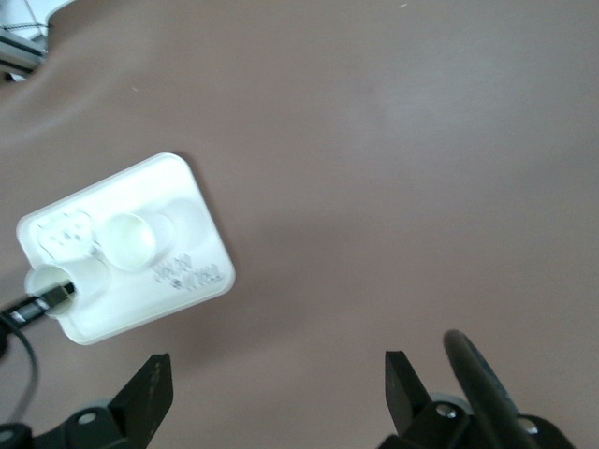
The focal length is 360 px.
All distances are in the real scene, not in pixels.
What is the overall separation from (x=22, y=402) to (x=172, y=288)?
1.187 ft

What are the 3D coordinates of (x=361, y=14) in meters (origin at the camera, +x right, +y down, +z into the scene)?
(0.078, -0.275, 0.466)

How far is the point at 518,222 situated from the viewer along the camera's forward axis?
476 millimetres

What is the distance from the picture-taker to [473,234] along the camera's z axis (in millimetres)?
486

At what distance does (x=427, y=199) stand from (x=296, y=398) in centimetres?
35.7

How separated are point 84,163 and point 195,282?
0.809 ft

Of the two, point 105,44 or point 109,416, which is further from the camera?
point 105,44

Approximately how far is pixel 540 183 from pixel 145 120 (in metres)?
0.549

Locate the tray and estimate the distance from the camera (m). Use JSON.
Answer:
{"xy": [178, 281], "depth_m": 0.552}

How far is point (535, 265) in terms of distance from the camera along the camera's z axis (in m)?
0.481

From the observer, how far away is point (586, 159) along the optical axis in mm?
455

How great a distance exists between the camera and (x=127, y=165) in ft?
1.763

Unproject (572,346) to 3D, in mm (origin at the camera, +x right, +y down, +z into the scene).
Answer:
(369, 165, 489)

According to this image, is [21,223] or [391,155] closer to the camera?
[391,155]

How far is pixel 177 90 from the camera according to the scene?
1.679 ft

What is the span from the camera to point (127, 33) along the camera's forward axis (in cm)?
50.8

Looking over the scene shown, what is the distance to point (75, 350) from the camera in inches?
23.47

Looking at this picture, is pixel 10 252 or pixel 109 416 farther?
pixel 10 252
